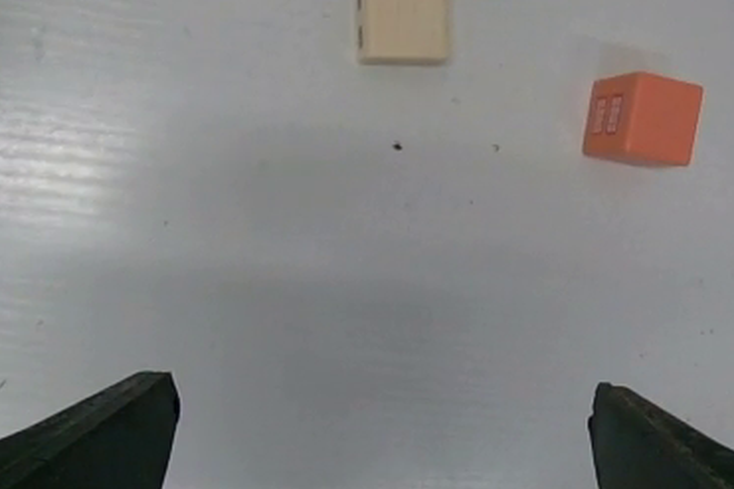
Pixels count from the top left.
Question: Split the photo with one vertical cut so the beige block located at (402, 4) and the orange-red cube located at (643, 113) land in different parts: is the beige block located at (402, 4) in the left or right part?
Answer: left

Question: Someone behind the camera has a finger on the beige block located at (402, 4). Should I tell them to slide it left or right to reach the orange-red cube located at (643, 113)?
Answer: right

